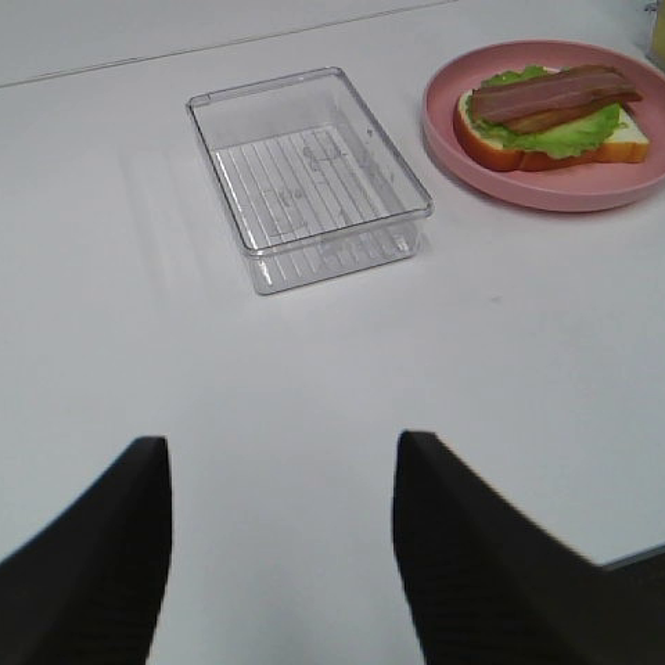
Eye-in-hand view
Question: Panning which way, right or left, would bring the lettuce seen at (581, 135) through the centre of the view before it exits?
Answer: Right.

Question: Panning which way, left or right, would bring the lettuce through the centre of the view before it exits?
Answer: Right.

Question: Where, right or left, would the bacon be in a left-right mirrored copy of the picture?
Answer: Left.

